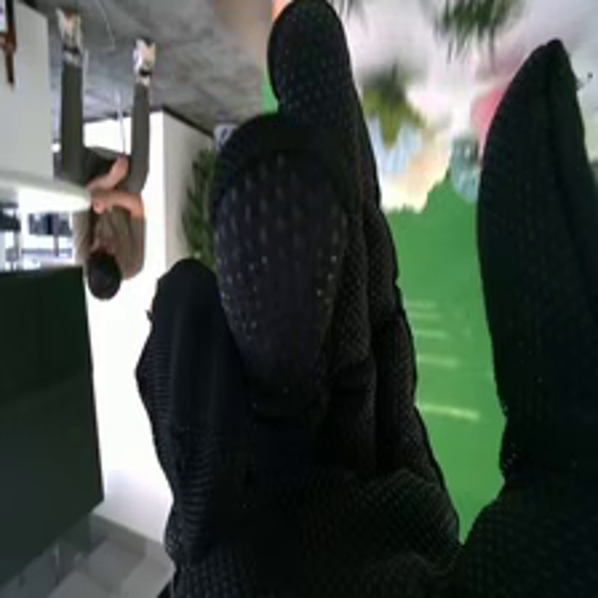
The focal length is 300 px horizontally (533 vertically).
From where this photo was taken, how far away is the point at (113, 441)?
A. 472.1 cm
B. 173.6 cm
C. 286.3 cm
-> C
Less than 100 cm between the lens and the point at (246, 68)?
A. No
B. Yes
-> A
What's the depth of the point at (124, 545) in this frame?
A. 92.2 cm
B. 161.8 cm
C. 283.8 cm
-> C
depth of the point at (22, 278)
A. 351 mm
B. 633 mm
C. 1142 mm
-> B
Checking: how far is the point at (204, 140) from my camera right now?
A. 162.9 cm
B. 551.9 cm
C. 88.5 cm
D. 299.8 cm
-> D
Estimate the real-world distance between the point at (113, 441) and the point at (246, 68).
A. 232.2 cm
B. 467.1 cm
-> A
